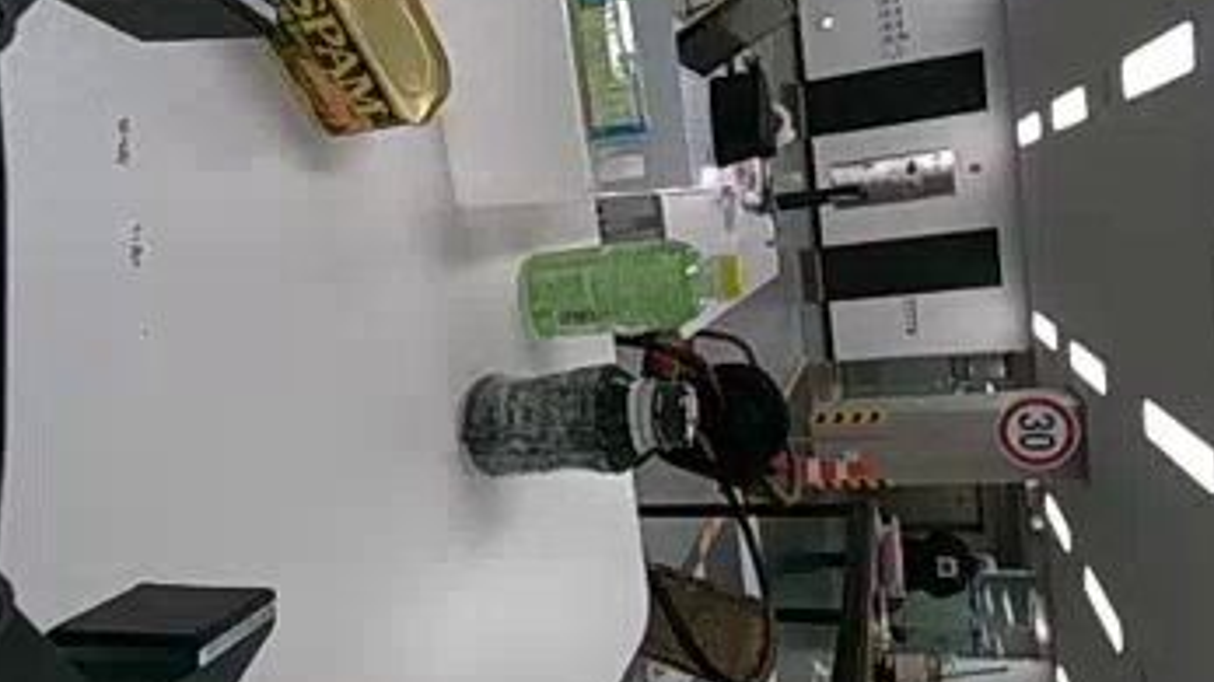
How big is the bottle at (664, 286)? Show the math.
Physical span ≈ 15.3 cm
Edge pixels: (522, 293), (742, 283)
Span in pixels = sqrt((742 - 522)^2 + (293 - 283)^2) = 220 px
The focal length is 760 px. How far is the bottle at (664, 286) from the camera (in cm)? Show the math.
Depth = focal length * physical span / span in pixels = 760 * 15.3 / 220 = 52.9 cm
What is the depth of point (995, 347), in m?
8.860
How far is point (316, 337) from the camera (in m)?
0.342
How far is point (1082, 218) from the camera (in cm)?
628.8
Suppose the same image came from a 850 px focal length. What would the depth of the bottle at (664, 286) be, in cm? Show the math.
Depth = focal length * physical span / span in pixels = 850 * 15.3 / 220 = 59.1 cm
